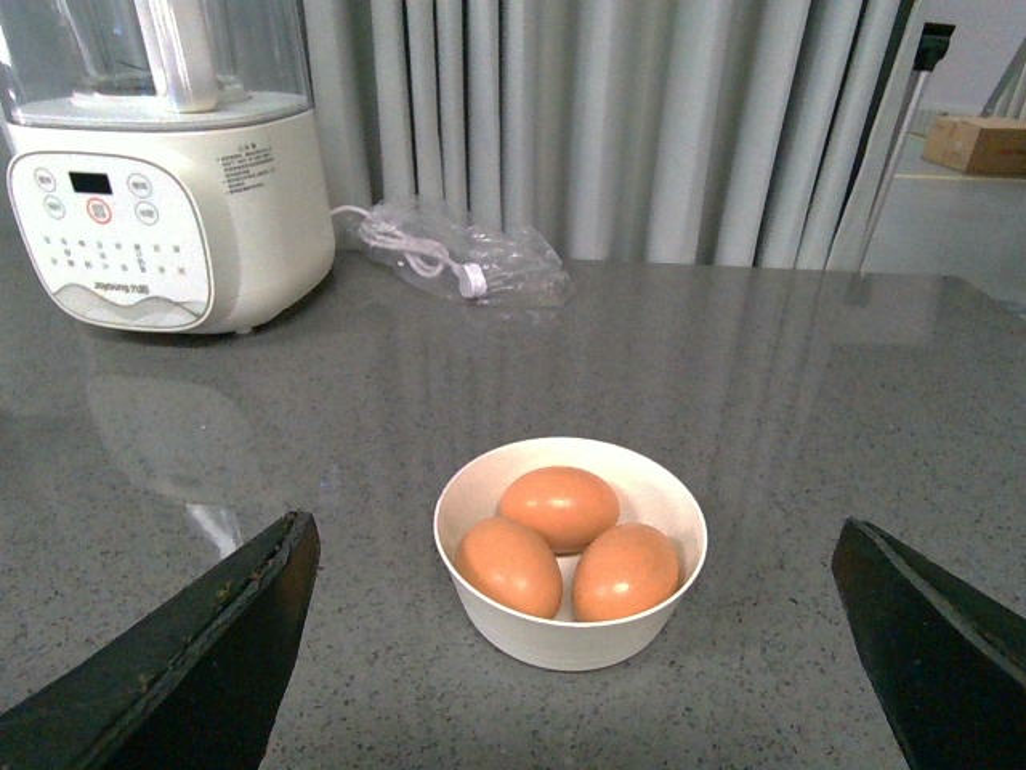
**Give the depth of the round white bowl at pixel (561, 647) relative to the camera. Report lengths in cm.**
24.7

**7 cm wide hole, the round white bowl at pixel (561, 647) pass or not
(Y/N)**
N

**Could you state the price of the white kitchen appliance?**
Its price cannot be determined from the photo.

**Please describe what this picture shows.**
The picture shows a white bowl of brown eggs on a speckled grey surface, with a white kitchen appliance and a bagged cable behind it, grey curtains in the background, and dark gripper fingers at the lower edges.

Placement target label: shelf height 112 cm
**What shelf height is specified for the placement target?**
112 cm

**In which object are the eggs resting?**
The eggs are resting in the white bowl.

